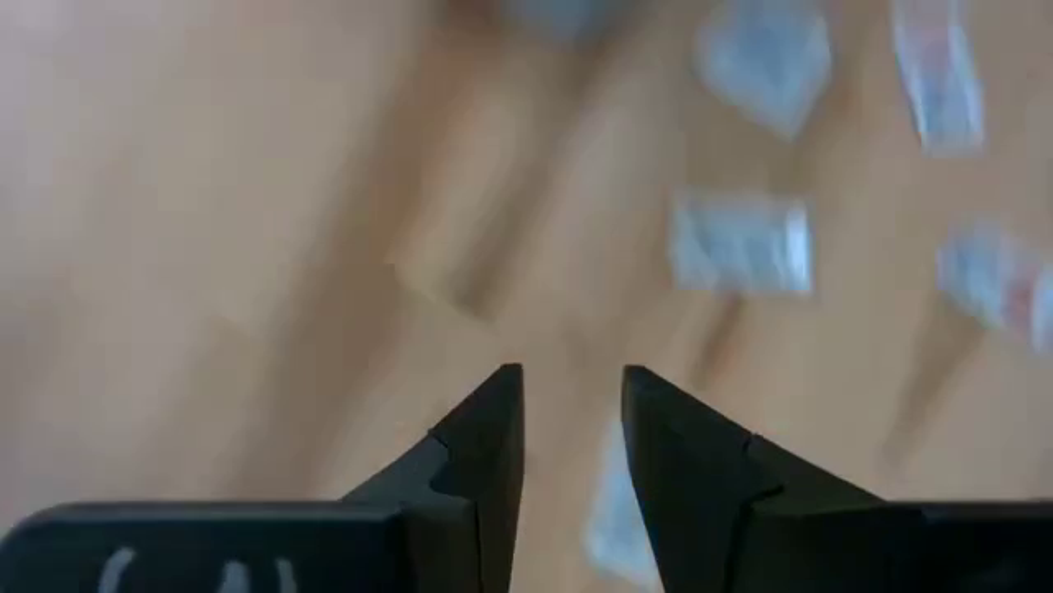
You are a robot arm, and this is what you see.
With pixel columns counted from the left edge, is the centre column minus the crinkled pale packet at <741, 236>'s column negative or positive?

negative

If a scanner read the photo column by column starting from the right, which would it reach first: the white packet at <933, 55> or the crinkled pale packet at <741, 236>?

the white packet

If this photo were printed and then turned round through a half circle, which side would the white packet at <933, 55> be on, right or left?

left

